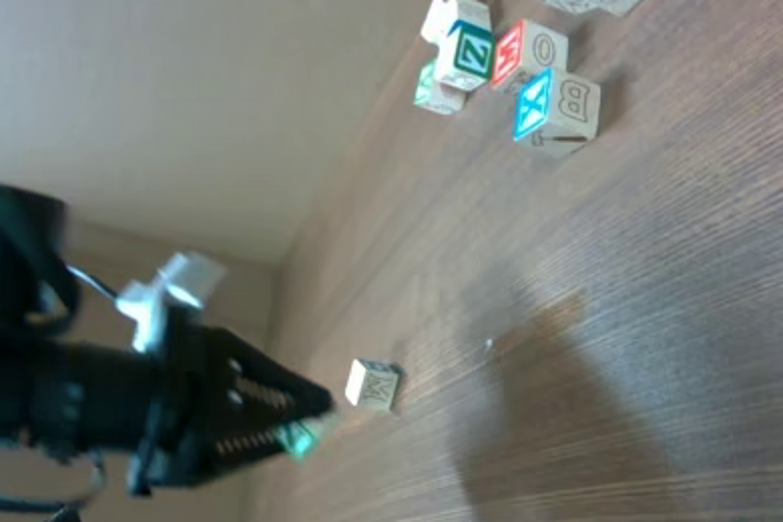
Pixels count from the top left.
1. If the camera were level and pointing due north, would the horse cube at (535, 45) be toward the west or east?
East.
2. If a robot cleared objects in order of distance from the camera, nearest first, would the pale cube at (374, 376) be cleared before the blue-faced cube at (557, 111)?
No.
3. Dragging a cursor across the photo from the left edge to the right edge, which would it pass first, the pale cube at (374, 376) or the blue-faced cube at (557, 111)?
The pale cube.
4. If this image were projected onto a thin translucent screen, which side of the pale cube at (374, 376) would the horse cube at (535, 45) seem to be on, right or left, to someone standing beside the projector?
Right.
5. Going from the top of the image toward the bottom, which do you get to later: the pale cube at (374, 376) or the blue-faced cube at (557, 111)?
The pale cube.
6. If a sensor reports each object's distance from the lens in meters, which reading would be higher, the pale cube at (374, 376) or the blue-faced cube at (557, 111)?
The pale cube.
